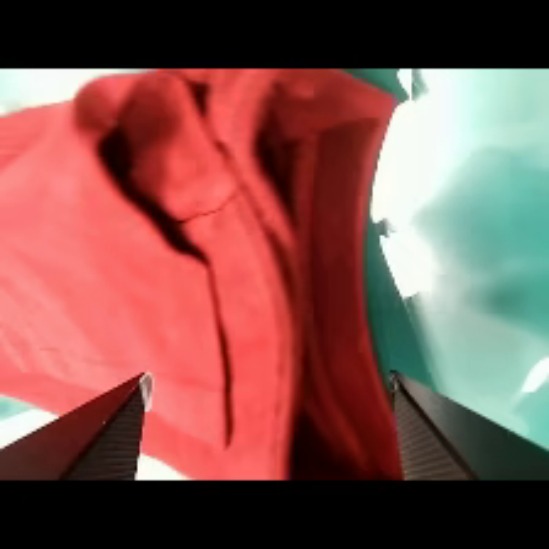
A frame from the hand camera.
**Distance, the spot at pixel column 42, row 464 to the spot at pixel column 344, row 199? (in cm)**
13.6 centimetres

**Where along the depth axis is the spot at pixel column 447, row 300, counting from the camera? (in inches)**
7.8 inches

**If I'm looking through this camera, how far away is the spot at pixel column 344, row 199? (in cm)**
20.0 centimetres

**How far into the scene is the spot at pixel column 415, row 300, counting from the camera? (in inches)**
8.1 inches

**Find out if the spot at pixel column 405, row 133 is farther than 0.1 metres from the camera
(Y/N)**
Y

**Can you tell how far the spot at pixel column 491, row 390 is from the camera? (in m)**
0.202 metres

